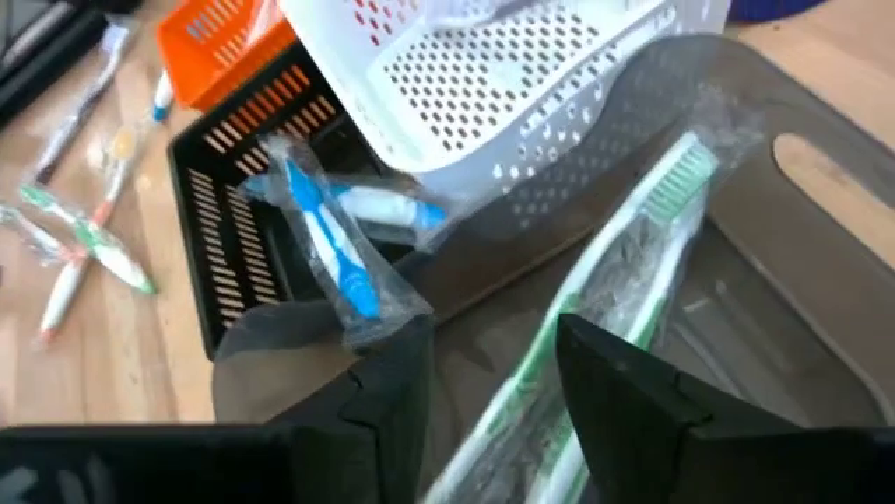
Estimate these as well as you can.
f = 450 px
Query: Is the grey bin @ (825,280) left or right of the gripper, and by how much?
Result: right: 10.9cm
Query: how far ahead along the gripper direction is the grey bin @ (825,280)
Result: approximately 3.5cm
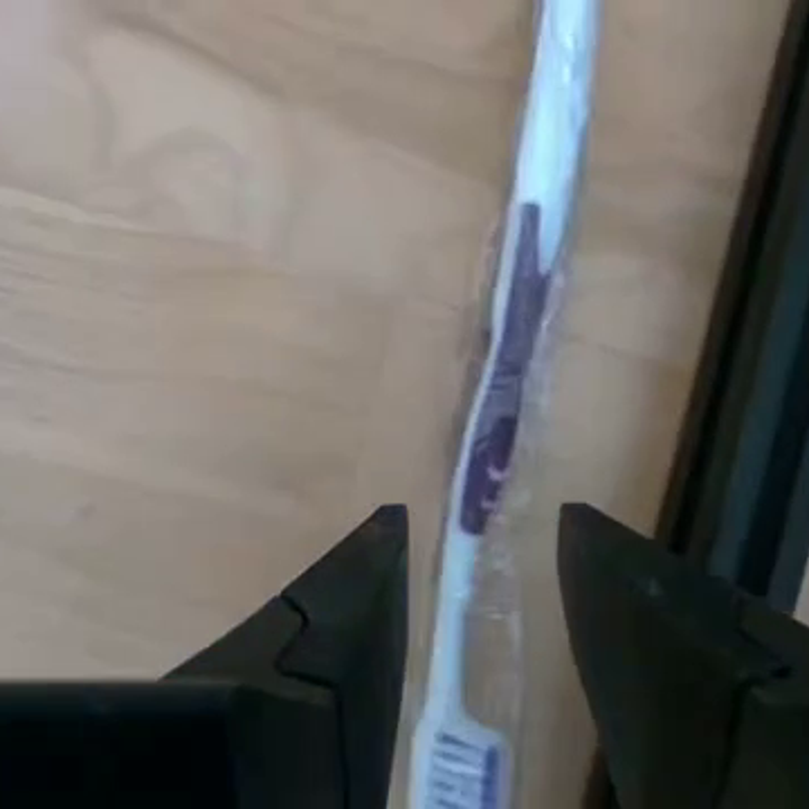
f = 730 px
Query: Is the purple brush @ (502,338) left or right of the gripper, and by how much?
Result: right: 0.7cm
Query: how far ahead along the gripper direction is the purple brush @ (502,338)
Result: approximately 3.8cm
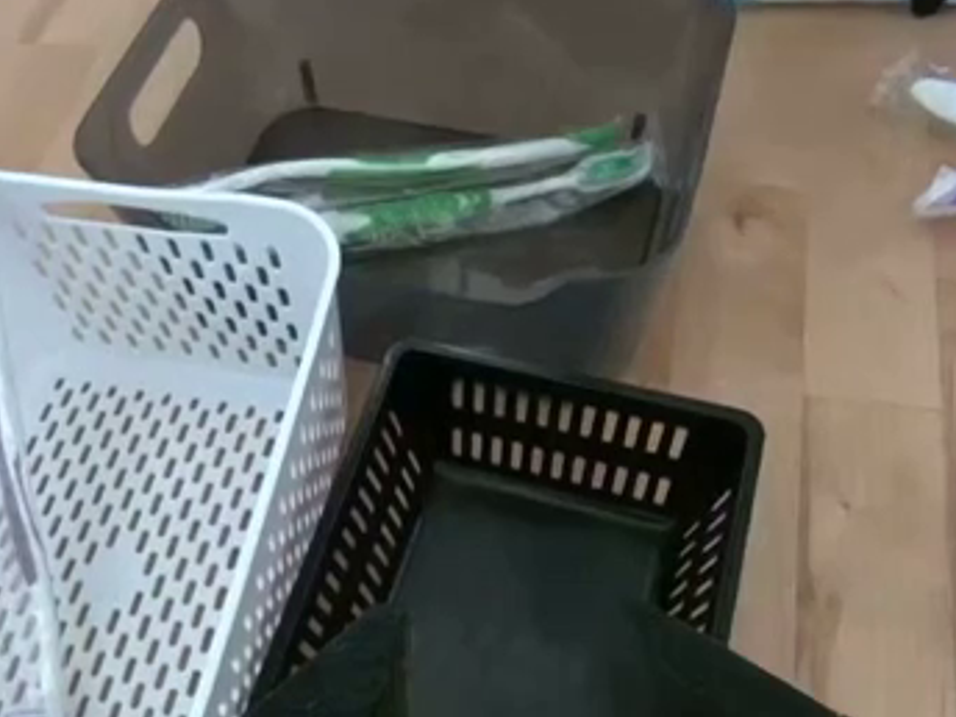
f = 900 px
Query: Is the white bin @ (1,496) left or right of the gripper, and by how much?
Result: left: 13.7cm
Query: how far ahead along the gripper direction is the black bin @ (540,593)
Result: approximately 16.3cm
